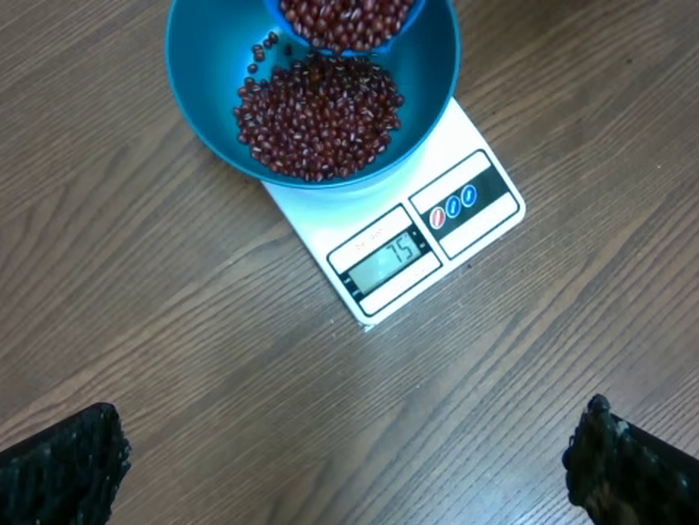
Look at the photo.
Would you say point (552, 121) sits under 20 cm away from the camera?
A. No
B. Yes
A
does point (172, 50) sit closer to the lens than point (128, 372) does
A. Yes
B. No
A
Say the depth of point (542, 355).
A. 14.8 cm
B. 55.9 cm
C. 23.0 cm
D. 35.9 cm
D
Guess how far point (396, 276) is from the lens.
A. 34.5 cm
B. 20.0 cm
A
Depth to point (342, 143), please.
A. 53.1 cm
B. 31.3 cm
B
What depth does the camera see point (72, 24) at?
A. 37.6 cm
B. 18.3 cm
A
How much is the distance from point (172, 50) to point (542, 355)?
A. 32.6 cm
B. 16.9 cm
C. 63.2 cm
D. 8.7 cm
A
